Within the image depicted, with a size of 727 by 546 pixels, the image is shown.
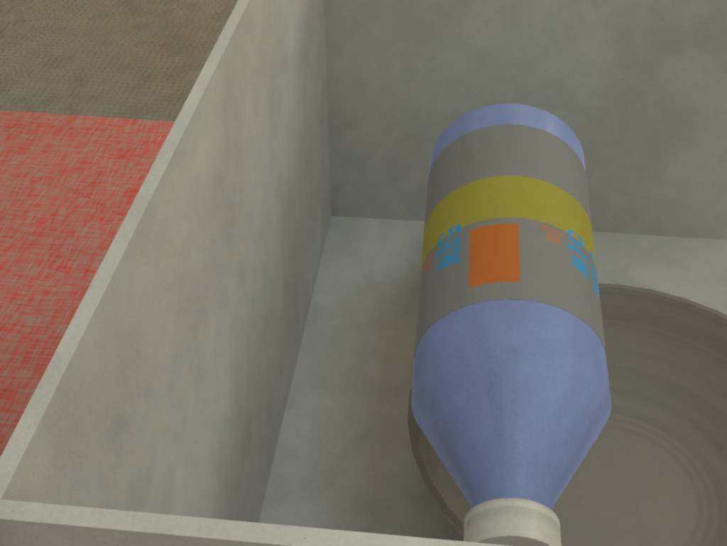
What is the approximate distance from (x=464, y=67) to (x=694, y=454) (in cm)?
24.0

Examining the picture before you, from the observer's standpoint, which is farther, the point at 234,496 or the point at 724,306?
the point at 724,306

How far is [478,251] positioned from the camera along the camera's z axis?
13.66 inches

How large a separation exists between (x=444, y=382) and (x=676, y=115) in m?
0.297

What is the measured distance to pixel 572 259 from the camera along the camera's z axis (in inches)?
13.75

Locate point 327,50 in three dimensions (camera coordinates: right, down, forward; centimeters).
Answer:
(-2.0, -12.6, 54.1)

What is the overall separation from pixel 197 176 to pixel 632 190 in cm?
35.5

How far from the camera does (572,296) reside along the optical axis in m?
0.334

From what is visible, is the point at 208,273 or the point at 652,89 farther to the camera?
the point at 652,89

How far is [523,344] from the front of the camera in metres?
0.311

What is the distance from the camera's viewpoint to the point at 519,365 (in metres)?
0.309

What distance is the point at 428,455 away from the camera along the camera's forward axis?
41.1 centimetres

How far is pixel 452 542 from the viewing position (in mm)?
167

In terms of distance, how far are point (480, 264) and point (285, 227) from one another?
13.4 cm

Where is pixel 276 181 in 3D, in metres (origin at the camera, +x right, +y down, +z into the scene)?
(-0.038, -0.040, 0.421)

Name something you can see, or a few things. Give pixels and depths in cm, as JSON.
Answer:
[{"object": "bottle", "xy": [510, 320], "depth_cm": 31.9}]

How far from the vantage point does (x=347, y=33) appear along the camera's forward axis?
53.3cm
